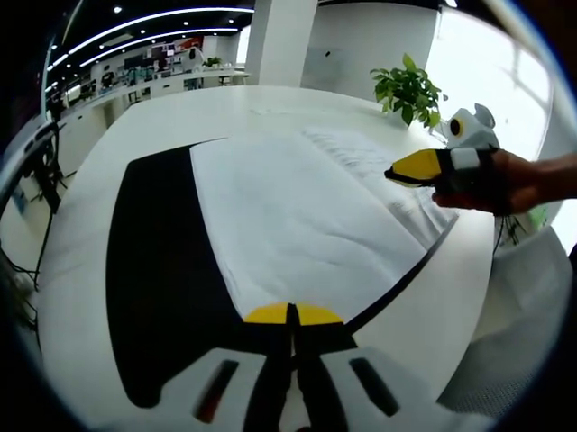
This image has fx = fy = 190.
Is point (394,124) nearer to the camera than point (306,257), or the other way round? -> Point (306,257)
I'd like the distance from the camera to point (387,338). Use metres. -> 0.110 m
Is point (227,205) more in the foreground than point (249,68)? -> Yes
